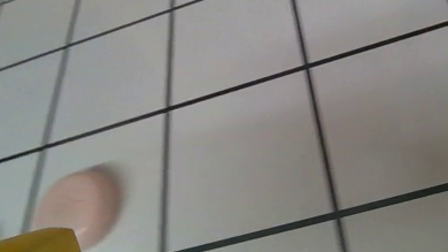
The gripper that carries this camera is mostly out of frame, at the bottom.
Q: How far away from the fingertips is the solid salmon-pink round disc? Spell it out.
A: Twenty-one centimetres
